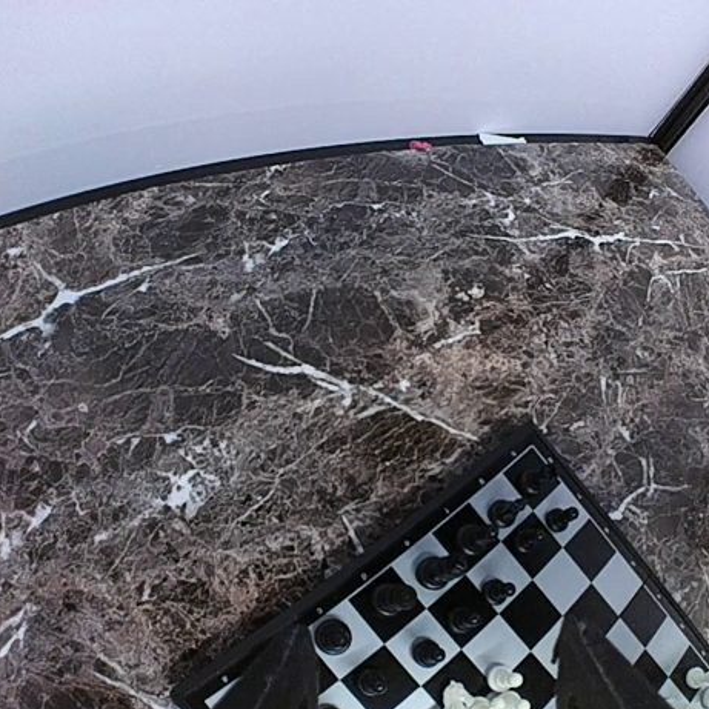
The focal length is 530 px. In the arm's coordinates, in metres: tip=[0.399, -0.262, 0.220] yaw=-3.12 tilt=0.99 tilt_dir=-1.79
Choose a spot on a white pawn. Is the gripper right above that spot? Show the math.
White pawn: pixel (502, 680)
Going straight down, the gripper lands at: (309, 649)
Gap right in the picture ≈ 0.104 m
Gap up in the picture ≈ -0.018 m
Picture right, in the arm's axes = (cos(yaw), sin(yaw)) = (cos(-3.12), sin(-3.12)) = (-1.000, -0.022)
Picture up, in the arm's axes = (-sin(yaw), cos(yaw)) = (0.022, -1.000)
Move = gap right * picture right + gap up * picture up = 0.104 * (-1.000, -0.022) + (-0.018) * (0.022, -1.000) = (-0.104, 0.016) m
New position = tip + move = (0.399, -0.262) + (-0.104, 0.016) = (0.295, -0.246) m
Length of the move = sqrt((-0.104)^2 + 0.016^2) = 0.105 m
Lined up (within 0.02 m)? 0.105 >= 0.02, so no
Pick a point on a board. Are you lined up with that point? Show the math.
Board: pixel (583, 569)
Going straight down, the gripper lands at: (309, 649)
Gap right in the picture ≈ 0.169 m
Gap up in the picture ≈ 0.048 m
Picture right, in the arm's axes = (cos(yaw), sin(yaw)) = (cos(-3.12), sin(-3.12)) = (-1.000, -0.022)
Picture up, in the arm's axes = (-sin(yaw), cos(yaw)) = (0.022, -1.000)
Move = gap right * picture right + gap up * picture up = 0.169 * (-1.000, -0.022) + 0.048 * (0.022, -1.000) = (-0.168, -0.052) m
New position = tip + move = (0.399, -0.262) + (-0.168, -0.052) = (0.231, -0.314) m
Length of the move = sqrt((-0.168)^2 + (-0.052)^2) = 0.176 m
Lined up (within 0.02 m)? 0.176 >= 0.02, so no
